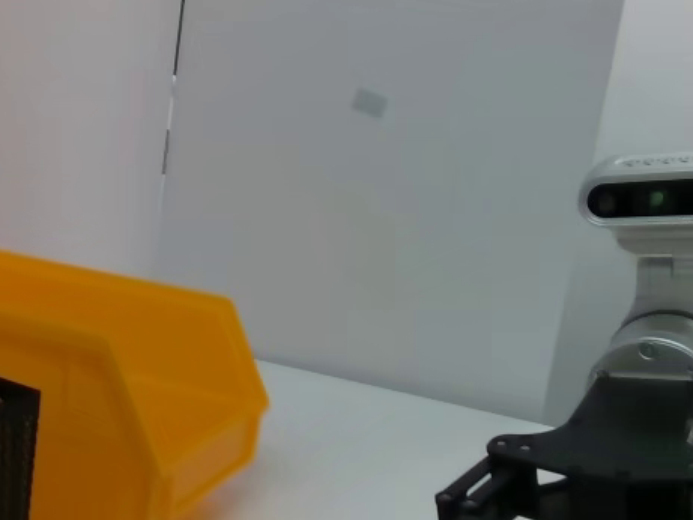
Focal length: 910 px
(1) Quick one: the point at (128, 298) or the point at (124, 17), which is farther out from the camera?
Solution: point at (124, 17)
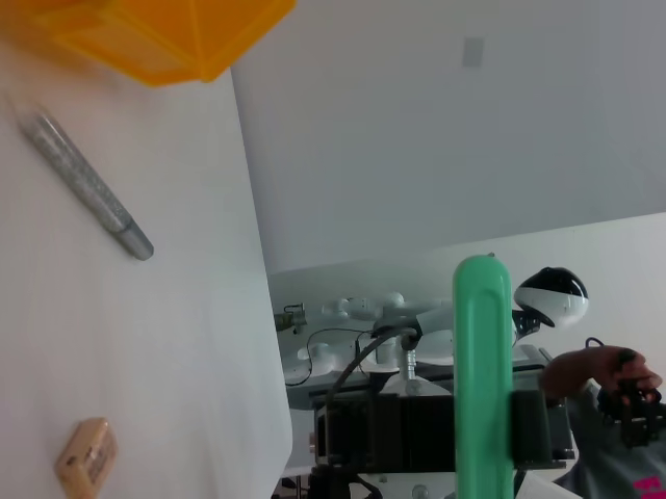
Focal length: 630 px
(2) Quick one: the point at (400, 171) or the trash can at (157, 35), which is farther out from the camera?
Solution: point at (400, 171)
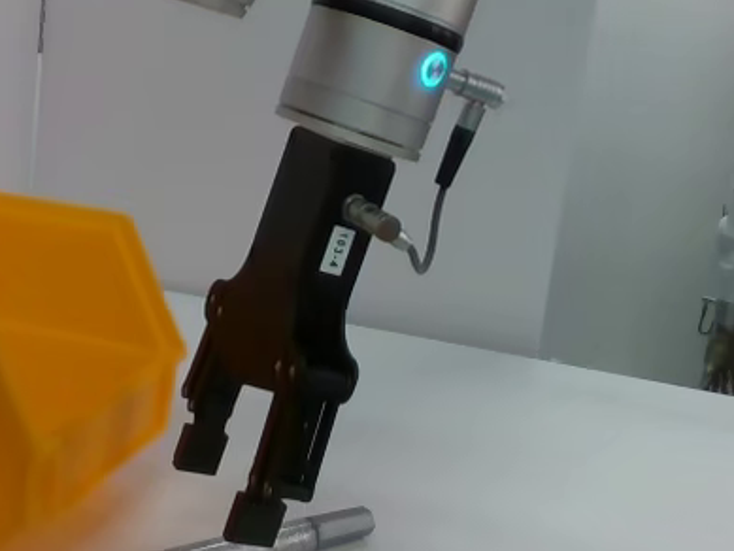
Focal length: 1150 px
(3) Quick one: the point at (325, 527) or the point at (355, 117), which is farther out from the camera?
Solution: point at (325, 527)
